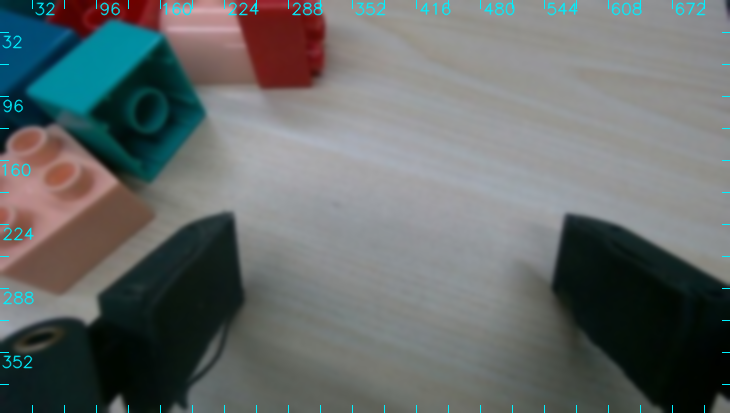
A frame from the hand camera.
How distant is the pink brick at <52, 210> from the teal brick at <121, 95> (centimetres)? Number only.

3.4

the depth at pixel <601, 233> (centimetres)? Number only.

7.6

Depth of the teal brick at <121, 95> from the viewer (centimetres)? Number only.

10.1

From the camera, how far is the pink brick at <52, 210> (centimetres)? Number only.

9.1

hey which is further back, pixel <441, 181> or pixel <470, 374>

pixel <441, 181>

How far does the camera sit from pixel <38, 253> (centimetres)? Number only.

8.9

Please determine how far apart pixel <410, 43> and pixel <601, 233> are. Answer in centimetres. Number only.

10.5

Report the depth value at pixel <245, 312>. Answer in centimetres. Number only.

9.9

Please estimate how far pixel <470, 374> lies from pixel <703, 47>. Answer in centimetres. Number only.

15.9

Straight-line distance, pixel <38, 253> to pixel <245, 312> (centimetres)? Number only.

5.0

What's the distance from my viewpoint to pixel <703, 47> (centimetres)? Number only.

14.6

